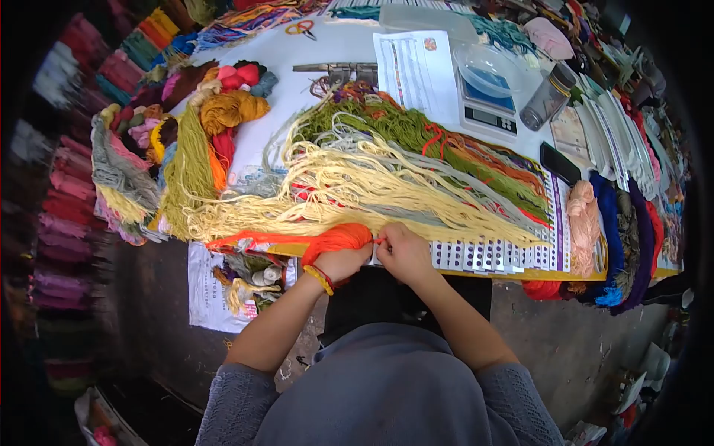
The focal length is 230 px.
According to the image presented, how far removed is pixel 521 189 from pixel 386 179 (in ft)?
0.98

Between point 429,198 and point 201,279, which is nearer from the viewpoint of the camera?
point 429,198

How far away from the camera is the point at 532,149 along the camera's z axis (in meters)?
0.41

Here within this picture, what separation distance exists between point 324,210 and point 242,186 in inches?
8.31

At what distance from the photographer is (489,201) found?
0.37 meters

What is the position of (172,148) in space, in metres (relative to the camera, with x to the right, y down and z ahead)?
(-0.476, -0.224, 0.451)

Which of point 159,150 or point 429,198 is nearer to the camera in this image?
point 429,198

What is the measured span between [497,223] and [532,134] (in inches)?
11.97

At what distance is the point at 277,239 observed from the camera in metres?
0.43

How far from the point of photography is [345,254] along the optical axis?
0.34 m

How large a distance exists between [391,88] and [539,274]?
21.31 inches

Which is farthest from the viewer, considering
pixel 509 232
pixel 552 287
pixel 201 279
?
pixel 201 279

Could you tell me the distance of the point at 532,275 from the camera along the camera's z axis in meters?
0.35

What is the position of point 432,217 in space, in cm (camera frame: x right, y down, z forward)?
(15.0, -2.5, 39.2)

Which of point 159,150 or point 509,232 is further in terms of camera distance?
point 159,150

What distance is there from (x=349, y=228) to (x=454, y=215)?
0.640ft

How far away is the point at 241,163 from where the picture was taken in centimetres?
48.4

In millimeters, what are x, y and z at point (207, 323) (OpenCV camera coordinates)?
(-794, 514, 1033)

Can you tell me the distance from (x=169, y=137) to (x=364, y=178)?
55.9 centimetres

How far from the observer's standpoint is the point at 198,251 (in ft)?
3.68

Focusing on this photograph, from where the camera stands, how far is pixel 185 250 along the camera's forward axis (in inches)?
44.88

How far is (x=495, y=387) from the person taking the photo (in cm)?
19.2

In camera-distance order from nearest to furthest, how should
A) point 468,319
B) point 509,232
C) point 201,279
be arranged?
point 468,319 < point 509,232 < point 201,279
